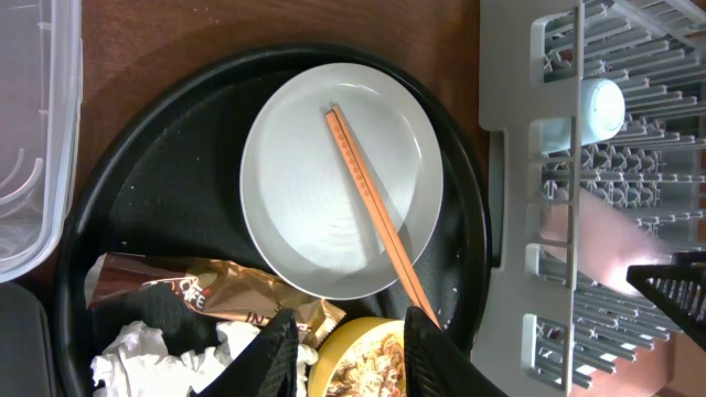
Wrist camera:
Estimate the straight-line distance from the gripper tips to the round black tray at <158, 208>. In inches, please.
7.4 inches.

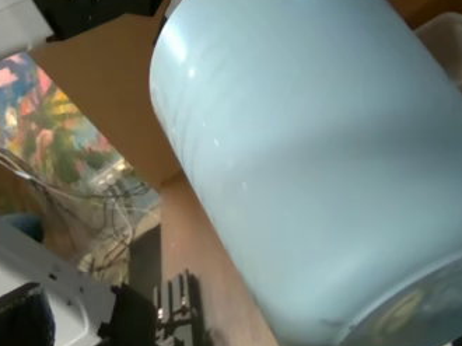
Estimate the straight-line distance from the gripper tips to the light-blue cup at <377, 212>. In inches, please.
1.4 inches.

